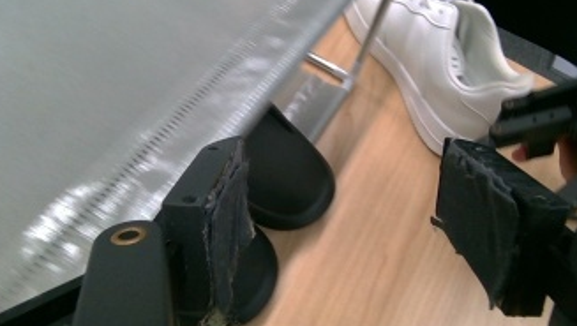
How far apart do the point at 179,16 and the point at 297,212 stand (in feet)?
0.565

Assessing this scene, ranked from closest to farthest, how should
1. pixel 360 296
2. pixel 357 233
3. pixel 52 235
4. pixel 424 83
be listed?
pixel 52 235 → pixel 360 296 → pixel 357 233 → pixel 424 83

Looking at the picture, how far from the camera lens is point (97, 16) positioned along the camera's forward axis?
6.60 inches

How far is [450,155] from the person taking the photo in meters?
0.097

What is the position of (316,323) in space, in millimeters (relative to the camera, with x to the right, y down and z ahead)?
(22, 126, 300)

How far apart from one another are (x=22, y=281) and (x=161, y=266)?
79mm

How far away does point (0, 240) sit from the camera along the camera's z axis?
120mm

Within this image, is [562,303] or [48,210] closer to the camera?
[562,303]

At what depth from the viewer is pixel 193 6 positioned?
0.178 m

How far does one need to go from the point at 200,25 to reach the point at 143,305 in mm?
145

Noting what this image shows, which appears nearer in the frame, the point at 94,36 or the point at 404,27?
the point at 94,36

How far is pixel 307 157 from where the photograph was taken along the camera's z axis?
1.074 feet

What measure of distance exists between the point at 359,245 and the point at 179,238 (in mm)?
281

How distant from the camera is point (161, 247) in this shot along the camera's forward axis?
0.219ft

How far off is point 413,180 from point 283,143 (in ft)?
0.460

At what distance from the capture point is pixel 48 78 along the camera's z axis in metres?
0.150

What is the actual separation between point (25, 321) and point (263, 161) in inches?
10.17

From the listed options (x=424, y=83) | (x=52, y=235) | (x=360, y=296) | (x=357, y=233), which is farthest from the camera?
(x=424, y=83)

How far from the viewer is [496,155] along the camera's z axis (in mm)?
88

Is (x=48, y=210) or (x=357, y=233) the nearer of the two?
(x=48, y=210)

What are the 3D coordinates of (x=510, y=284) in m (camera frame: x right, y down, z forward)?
(0.044, 0.024, 0.074)

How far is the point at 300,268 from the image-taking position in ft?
1.045

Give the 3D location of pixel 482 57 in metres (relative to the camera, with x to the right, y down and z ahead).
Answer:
(0.196, -0.107, 0.375)
